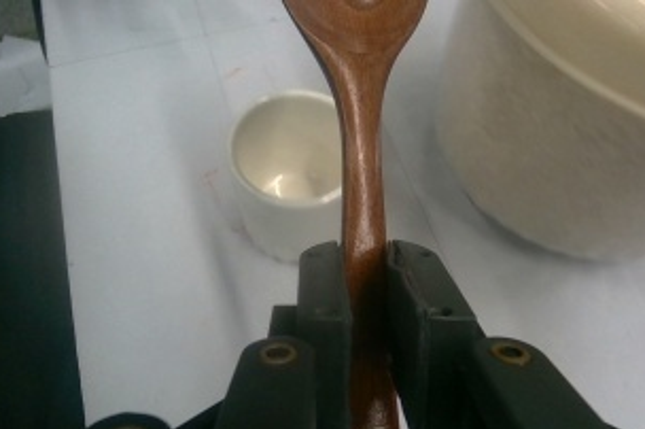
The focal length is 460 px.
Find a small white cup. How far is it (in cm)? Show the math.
Position in the image: (285, 134)
Edge pixels: (279, 94), (296, 260)
Apparent span = sqrt((296 - 279)^2 + (260 - 94)^2) = 167 px
Physical span: about 8.3 cm
Distance from the camera = focal length * physical span / apparent span = 460 * 8.3 / 167 = 22.9 cm
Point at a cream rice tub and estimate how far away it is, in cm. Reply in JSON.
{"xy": [607, 107], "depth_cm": 15.3}
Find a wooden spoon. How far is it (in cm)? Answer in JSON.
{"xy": [357, 30], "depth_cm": 9.8}
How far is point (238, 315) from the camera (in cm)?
24.3
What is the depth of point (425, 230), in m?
0.27
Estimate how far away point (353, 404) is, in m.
0.09
